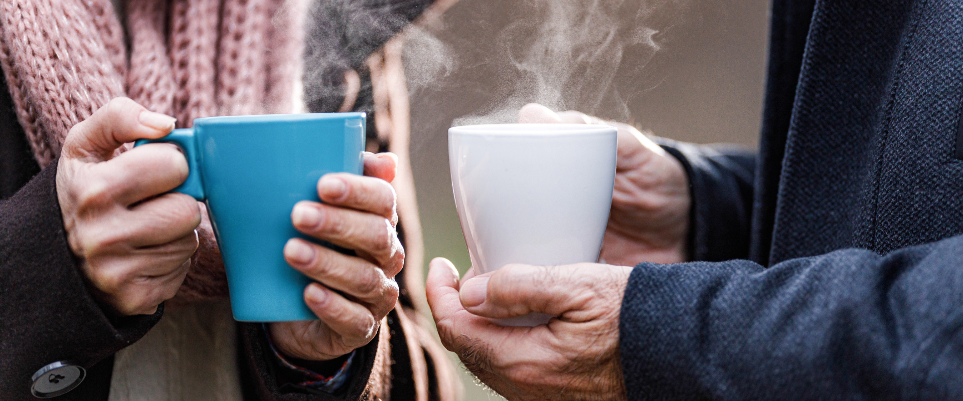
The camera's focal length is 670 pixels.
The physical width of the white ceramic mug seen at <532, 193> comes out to 90 millimeters.
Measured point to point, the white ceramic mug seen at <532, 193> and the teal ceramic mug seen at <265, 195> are 136 millimeters apart.
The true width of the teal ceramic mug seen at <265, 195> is 102 millimeters.
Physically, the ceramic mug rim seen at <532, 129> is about 92 millimeters in length.
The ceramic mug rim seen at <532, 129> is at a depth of 388 millimeters.
